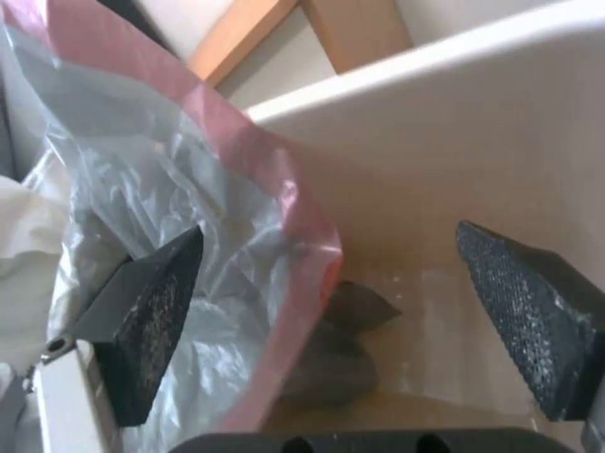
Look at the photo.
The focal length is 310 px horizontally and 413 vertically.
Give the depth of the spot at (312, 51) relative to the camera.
Approx. 33.5 cm.

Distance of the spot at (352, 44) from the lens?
Approx. 35.9 cm.

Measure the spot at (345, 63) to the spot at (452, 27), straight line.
Approx. 39.6 cm.

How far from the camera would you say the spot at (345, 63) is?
Approx. 33.7 cm.

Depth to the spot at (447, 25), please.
Approx. 60.1 cm.

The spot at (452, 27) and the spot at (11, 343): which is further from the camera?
The spot at (452, 27).

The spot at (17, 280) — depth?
Approx. 38.2 cm.

